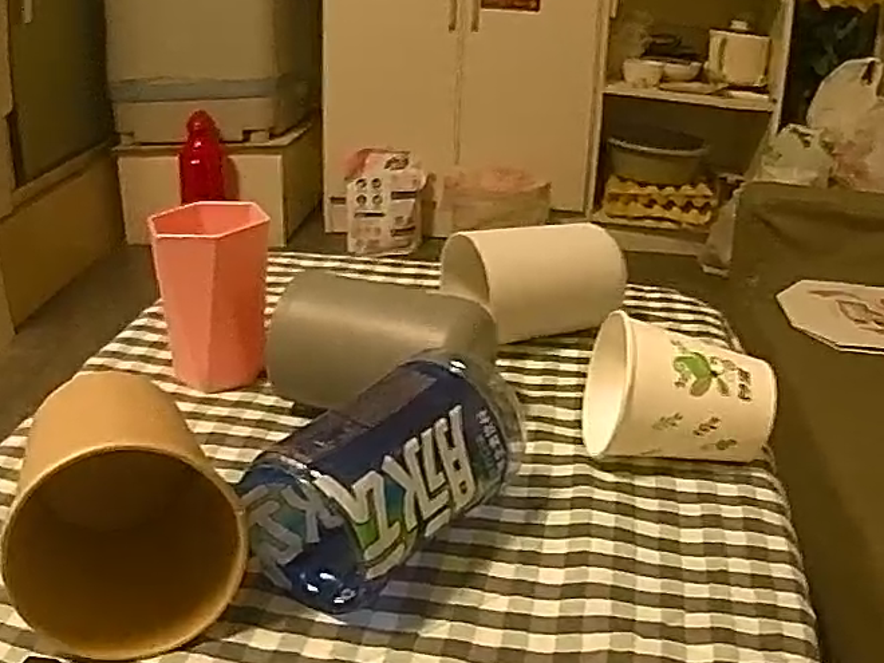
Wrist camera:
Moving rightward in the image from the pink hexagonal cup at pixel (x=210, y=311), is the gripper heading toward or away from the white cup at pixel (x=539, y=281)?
Toward.
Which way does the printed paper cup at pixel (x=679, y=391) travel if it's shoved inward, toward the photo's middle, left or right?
Left.
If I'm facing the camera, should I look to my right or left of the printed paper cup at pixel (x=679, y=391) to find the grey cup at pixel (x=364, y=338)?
Right.
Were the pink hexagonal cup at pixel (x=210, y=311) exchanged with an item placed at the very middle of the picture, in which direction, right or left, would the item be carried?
Left.
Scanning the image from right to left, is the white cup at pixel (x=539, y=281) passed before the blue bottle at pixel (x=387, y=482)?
Yes.
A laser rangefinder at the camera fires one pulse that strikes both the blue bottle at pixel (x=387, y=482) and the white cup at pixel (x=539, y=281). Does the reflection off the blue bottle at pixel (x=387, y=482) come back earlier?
Yes.
